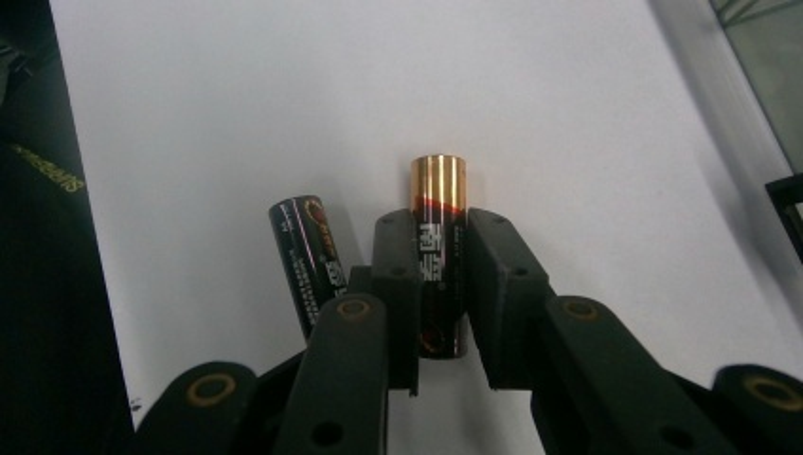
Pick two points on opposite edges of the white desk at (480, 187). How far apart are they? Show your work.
True size ≈ 19.5 cm
Edges: (93, 208), (787, 171)
Size in the image = √((787 − 93)² + (208 − 171)²) = 695 px
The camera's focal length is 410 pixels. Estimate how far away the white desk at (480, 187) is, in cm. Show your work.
Distance from the camera = focal length × true size / size in the image = 410 × 19.5 / 695 = 11.5 cm
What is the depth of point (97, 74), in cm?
12.6
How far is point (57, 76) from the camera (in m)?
0.249
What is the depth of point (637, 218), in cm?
11.0
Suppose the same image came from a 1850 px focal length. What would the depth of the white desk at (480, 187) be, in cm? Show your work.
Distance from the camera = focal length × true size / size in the image = 1850 × 19.5 / 695 = 51.9 cm
